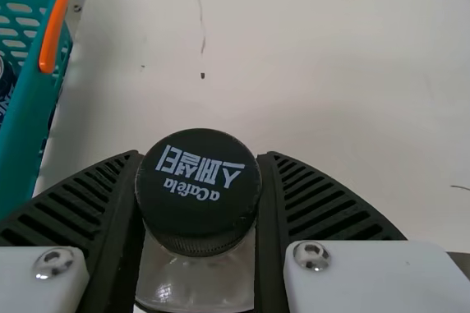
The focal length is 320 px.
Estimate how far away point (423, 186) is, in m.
0.281
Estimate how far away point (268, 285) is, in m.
0.069
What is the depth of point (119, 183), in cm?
10.3
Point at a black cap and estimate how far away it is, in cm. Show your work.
Position in the image: (197, 184)
Edge pixels: (198, 129), (198, 255)
Apparent size = 255 − 129 = 126 px
True size ≈ 4.2 cm
Distance = focal length × true size / apparent size = 320 × 4.2 / 126 = 10.7 cm
